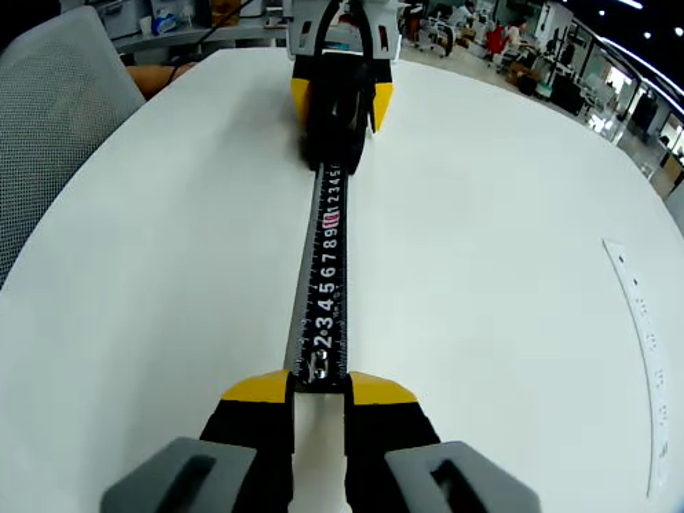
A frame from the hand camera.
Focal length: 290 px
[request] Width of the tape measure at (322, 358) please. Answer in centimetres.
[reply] 2.4 centimeters
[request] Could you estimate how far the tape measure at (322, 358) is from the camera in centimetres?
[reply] 12.9 centimeters
